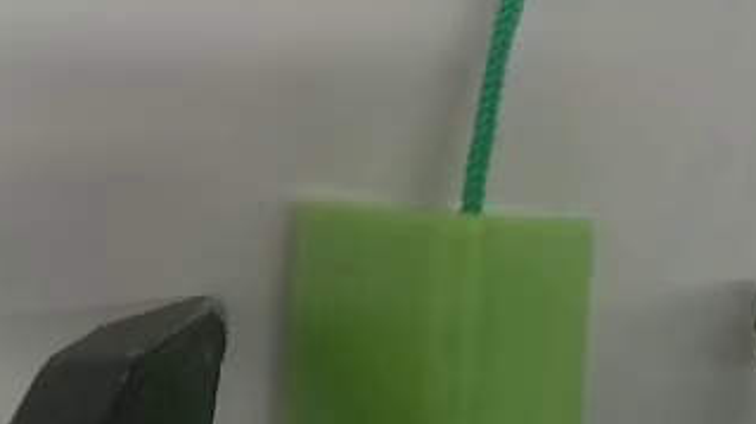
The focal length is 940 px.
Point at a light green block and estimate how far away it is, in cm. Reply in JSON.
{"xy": [439, 323], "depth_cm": 8.5}
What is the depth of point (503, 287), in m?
0.088
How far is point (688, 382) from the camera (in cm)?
11.1
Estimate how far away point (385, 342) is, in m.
0.089
